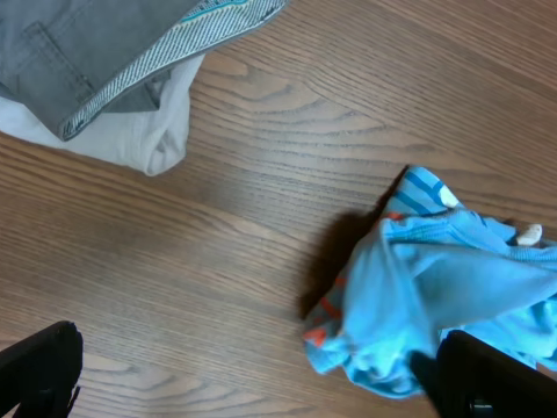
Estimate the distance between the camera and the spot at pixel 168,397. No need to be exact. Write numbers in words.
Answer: Fourteen inches
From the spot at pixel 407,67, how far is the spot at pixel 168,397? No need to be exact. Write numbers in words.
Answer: Fifteen inches
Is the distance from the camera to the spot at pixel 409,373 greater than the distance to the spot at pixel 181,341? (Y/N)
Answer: N
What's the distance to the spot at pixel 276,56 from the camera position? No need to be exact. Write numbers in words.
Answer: Twelve inches
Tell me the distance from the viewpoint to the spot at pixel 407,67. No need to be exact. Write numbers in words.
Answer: Thirteen inches
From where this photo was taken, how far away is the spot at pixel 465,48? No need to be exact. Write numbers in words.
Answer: Fourteen inches
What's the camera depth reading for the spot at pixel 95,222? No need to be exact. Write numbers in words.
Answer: Twelve inches
